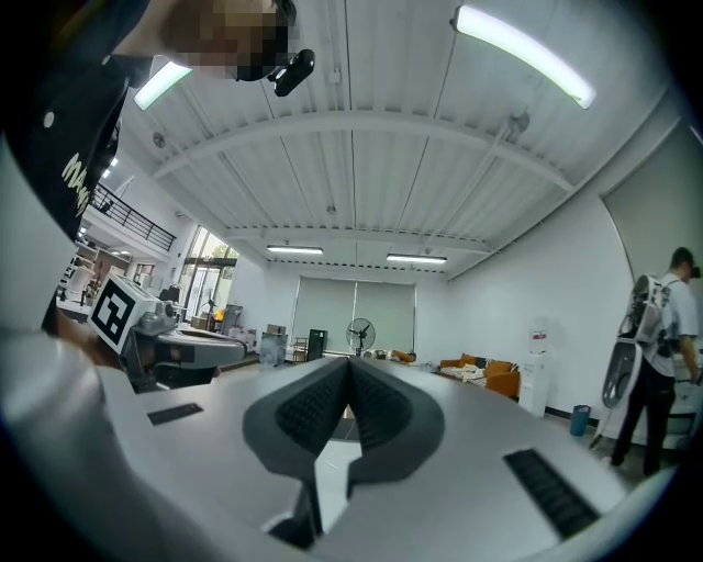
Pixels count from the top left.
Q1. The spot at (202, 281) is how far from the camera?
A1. 17.2 feet

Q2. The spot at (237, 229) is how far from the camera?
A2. 10.1 feet

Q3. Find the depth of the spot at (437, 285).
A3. 14.7 feet

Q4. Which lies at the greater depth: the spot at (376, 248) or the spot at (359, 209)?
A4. The spot at (376, 248)

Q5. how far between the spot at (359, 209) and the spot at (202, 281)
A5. 22.2 feet

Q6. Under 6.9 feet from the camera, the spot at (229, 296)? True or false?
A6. False

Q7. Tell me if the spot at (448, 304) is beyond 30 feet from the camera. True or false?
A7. False

